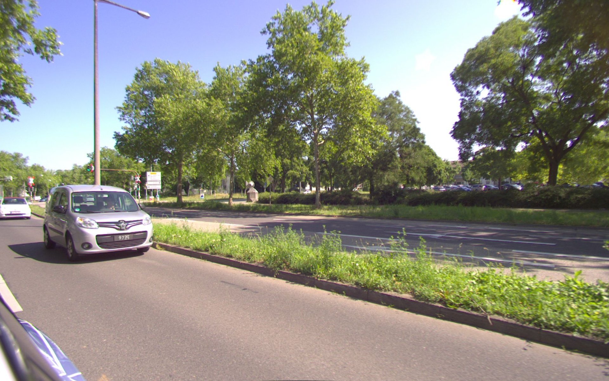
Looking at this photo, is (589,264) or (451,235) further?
(451,235)

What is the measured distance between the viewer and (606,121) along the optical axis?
27.4 m

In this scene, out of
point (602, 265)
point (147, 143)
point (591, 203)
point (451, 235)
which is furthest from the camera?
point (147, 143)

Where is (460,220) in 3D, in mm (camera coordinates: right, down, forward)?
(7873, 1467, 15521)

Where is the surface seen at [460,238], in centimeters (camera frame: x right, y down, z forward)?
(498, 149, 983)

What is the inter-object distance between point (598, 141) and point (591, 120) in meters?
3.99

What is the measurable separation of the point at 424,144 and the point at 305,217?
1672 centimetres

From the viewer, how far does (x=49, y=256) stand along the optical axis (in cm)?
785

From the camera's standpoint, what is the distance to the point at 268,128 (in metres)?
24.6

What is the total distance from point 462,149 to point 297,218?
12.7 meters

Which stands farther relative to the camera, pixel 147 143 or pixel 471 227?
pixel 147 143

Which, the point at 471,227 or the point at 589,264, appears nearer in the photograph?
the point at 589,264

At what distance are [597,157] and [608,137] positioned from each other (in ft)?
24.3

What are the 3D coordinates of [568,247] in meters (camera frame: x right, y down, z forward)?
(6.81, 1.44, 8.00)

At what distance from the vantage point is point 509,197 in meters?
22.4

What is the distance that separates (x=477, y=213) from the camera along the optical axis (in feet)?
52.5

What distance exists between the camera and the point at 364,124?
71.6 feet

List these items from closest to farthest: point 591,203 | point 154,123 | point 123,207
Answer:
point 123,207 → point 591,203 → point 154,123

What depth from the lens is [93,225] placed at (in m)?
7.91

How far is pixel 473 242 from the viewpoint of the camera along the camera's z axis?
899cm

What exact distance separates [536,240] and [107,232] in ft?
39.2

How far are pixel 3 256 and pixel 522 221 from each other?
1841 cm

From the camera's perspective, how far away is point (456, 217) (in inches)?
627
